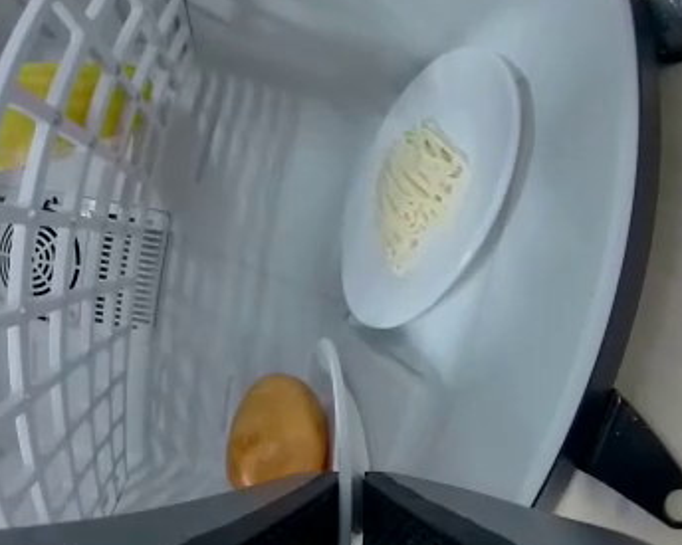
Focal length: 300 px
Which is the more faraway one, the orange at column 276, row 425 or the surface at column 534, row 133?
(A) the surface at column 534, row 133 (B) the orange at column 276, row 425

(B)

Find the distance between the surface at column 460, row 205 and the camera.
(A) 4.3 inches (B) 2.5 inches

(A)

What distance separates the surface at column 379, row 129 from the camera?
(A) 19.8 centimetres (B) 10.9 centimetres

(A)

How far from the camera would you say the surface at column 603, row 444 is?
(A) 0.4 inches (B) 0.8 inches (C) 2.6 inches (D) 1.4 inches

(C)

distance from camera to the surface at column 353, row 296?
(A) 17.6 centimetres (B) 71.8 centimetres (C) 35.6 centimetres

(A)

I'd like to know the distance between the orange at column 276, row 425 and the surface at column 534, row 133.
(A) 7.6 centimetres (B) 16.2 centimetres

(B)

